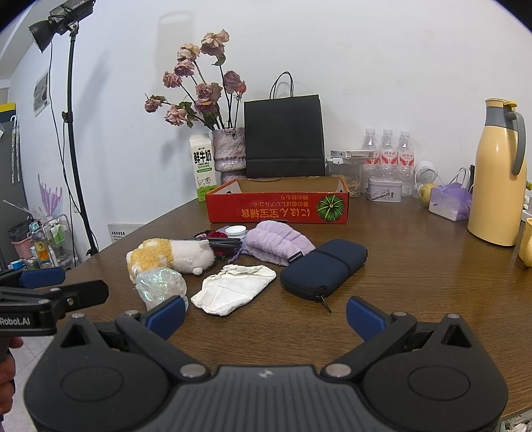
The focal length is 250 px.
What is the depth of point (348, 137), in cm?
77.2
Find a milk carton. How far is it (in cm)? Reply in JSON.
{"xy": [202, 150], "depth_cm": 77.7}
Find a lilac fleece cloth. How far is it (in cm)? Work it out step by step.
Pixel: (272, 242)
Edge pixels: (274, 263), (285, 224)
Size in the image = sqrt((285 - 274)^2 + (263 - 224)^2) = 41 px
True size ≈ 6.3 cm
Depth = focal length * true size / size in the image = 250 * 6.3 / 41 = 38.4 cm
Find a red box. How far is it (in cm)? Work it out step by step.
Pixel: (298, 200)
Edge pixels: (205, 200), (348, 200)
Size in the image = 348 - 205 = 143 px
True size ≈ 32.6 cm
Depth = focal length * true size / size in the image = 250 * 32.6 / 143 = 57.0 cm
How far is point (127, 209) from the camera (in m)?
1.191
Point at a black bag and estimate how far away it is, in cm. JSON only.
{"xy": [283, 129], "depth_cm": 72.4}
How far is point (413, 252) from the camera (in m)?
0.381
